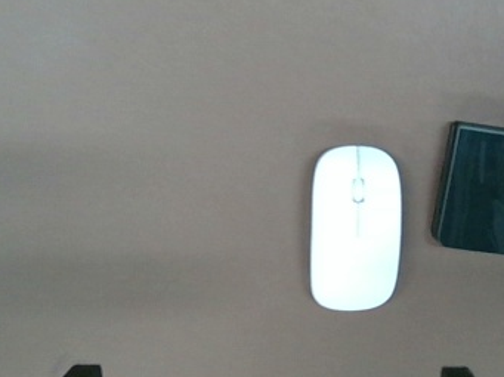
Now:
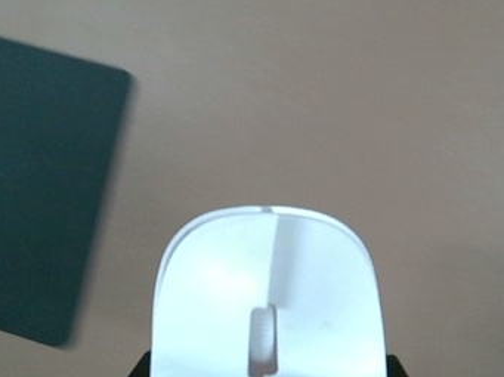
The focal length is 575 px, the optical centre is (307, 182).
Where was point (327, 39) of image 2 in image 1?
out of view
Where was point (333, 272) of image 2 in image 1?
moved
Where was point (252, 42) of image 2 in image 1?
out of view
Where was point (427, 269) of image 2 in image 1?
out of view
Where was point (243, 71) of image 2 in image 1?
out of view
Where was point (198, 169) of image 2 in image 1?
out of view
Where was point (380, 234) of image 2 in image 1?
out of view
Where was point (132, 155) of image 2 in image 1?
out of view
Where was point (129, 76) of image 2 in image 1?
out of view
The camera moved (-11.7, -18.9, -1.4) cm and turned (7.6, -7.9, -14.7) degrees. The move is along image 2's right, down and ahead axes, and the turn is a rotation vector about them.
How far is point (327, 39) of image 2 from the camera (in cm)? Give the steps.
In image 1: out of view, so can't triangulate
Estimated depth ≈ 38.8 cm
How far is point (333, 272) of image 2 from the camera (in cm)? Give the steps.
In image 1: it moved, so can't triangulate
Estimated depth ≈ 12.9 cm
